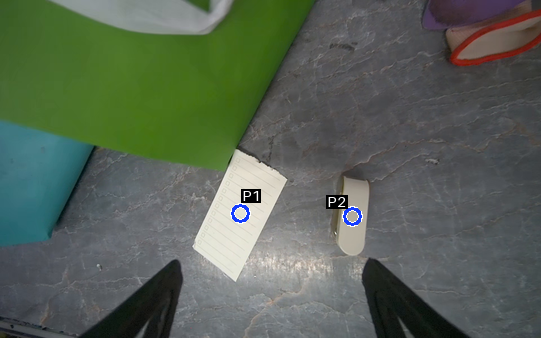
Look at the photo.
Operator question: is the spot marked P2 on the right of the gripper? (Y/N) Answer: Y.
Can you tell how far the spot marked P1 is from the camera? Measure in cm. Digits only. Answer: 23.1
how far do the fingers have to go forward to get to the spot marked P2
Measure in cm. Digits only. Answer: 7.2
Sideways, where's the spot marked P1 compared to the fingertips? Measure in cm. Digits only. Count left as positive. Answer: 4.0
